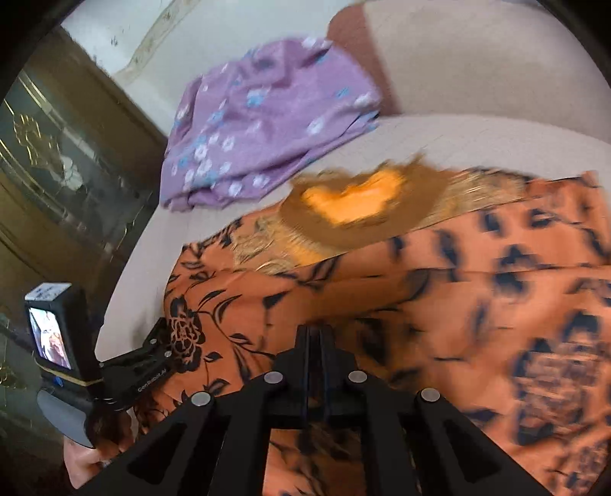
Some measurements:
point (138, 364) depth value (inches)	6
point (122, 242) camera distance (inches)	28
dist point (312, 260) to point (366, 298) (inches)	3
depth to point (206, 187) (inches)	12
